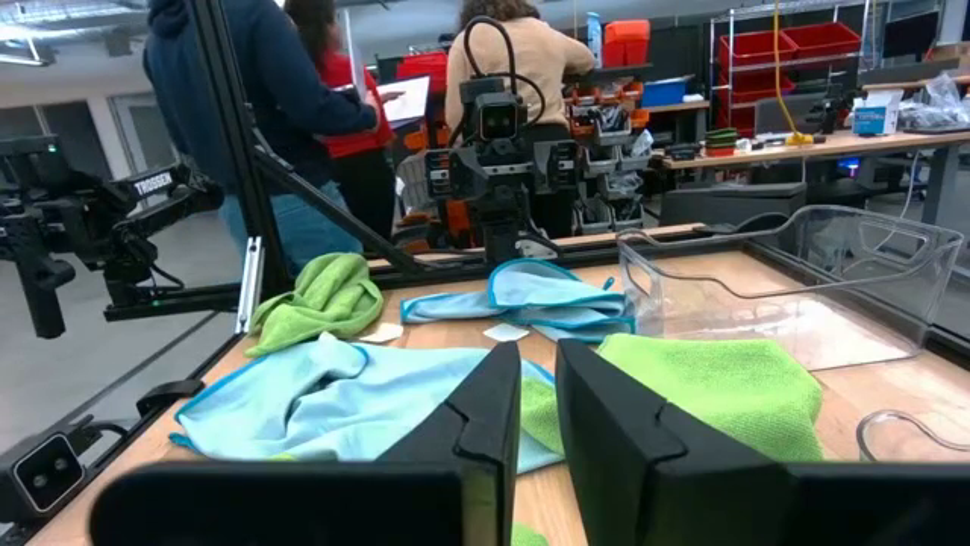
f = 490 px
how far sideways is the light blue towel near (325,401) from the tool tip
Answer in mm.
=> Left by 152mm.
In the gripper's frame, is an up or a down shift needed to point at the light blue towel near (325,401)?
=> Down.
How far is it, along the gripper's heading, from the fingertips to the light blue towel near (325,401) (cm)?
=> Roughly 26cm.
